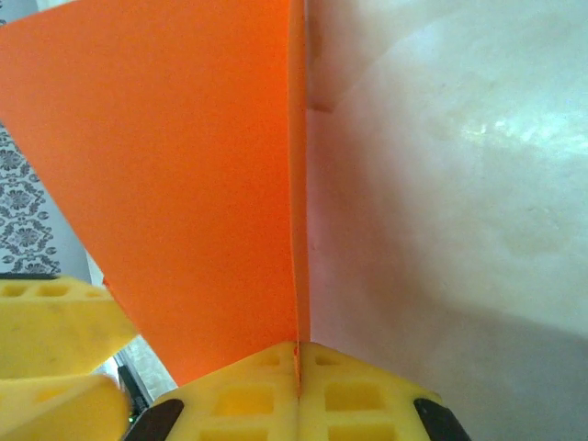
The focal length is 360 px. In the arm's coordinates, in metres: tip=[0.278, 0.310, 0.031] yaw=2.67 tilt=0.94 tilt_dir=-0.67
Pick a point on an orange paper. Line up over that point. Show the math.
Orange paper: pixel (153, 112)
Spot straight below the gripper: (352, 333)
Gap right in the picture ~ -0.057 m
Gap up in the picture ~ 0.062 m
Picture right, in the arm's axes = (cos(yaw), sin(yaw)) = (cos(2.67), sin(2.67)) = (-0.891, 0.454)
Picture up, in the arm's axes = (-sin(yaw), cos(yaw)) = (-0.454, -0.891)
Move = gap right * picture right + gap up * picture up = -0.057 * (-0.891, 0.454) + 0.062 * (-0.454, -0.891) = (0.023, -0.081) m
New position = tip + move = (0.278, 0.310) + (0.023, -0.081) = (0.301, 0.229) m
Distance to move = sqrt(0.023**2 + (-0.081)**2) = 0.084 m
Lined up before the move (within 0.02 m)? 0.084 >= 0.02, so no
